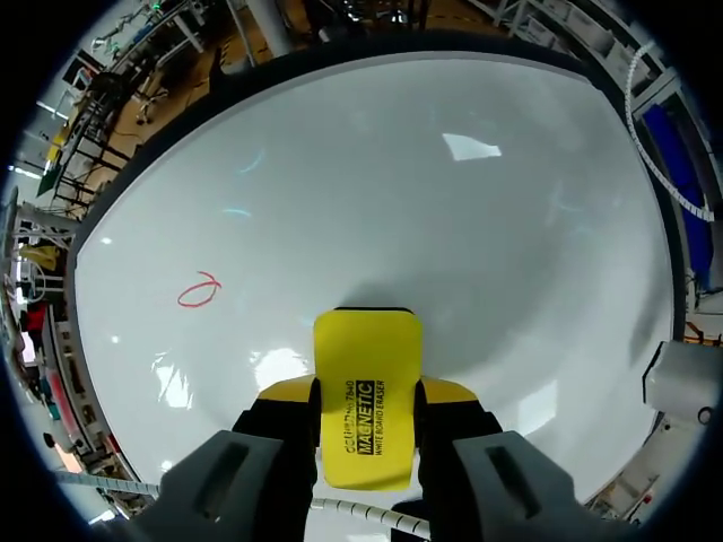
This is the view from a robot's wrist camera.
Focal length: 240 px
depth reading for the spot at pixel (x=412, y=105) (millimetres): 132
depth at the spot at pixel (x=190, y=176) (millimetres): 144
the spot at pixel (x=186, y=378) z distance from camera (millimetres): 135
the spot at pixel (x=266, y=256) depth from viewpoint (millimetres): 134
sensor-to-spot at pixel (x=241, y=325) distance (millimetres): 133
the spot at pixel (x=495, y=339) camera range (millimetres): 122
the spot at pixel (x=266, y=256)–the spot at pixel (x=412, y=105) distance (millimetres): 141
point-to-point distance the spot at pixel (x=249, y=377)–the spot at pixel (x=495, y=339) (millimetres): 155
